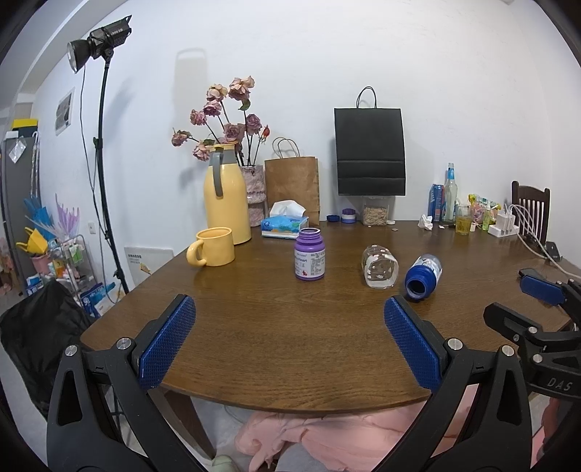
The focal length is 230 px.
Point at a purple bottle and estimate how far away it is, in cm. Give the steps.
Position in the image: (309, 256)
Edges: (294, 254), (325, 253)
Size in pixels = √((325 − 294)² + (254 − 253)²) = 31 px
Actual size ≈ 6.1 cm
Depth = focal length × actual size ÷ size in pixels = 230 × 6.1 ÷ 31 = 45.3 cm
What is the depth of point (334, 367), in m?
0.23
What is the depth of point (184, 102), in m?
0.85
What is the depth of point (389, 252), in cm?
41.5
